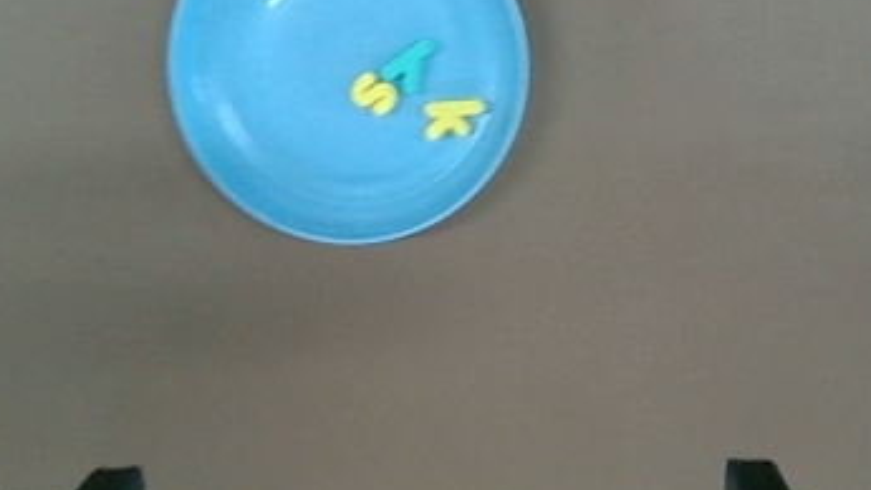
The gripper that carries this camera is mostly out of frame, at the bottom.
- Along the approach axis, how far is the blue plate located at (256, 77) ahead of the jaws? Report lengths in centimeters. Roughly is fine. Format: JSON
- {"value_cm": 40}
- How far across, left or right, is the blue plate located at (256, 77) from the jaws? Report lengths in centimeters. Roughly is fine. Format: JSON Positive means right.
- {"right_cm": -13}
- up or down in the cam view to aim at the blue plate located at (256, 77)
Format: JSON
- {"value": "up"}
